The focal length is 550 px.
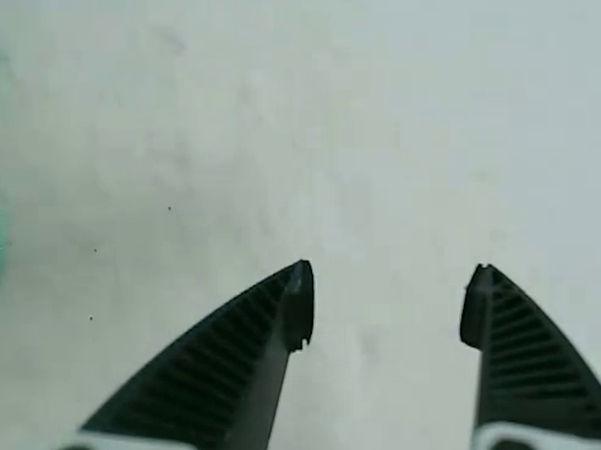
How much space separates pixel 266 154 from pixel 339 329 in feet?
0.257

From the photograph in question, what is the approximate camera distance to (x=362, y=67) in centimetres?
23.1

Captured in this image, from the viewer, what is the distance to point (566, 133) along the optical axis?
0.764ft

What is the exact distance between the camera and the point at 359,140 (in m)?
0.230

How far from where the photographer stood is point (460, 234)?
230mm

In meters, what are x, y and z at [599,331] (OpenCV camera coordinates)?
(0.128, 0.046, 0.231)

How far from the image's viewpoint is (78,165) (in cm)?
22.6

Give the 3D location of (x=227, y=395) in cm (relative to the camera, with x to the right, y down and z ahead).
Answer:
(-1.2, 2.9, 9.5)

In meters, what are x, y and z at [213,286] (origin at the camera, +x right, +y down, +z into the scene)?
(-0.035, 0.025, 0.227)

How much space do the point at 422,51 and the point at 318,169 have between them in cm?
6.8

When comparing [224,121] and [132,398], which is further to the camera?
[224,121]

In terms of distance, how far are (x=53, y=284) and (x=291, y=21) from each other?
5.60 inches

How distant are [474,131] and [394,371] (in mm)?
107

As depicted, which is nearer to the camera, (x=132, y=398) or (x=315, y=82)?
(x=132, y=398)

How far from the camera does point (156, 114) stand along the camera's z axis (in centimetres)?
22.8

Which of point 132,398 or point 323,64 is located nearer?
point 132,398

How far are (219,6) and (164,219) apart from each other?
9.1cm

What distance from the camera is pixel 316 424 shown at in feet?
0.744

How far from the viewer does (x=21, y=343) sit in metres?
0.223

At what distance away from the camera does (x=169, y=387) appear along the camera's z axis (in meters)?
0.095

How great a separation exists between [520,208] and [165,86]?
0.517ft
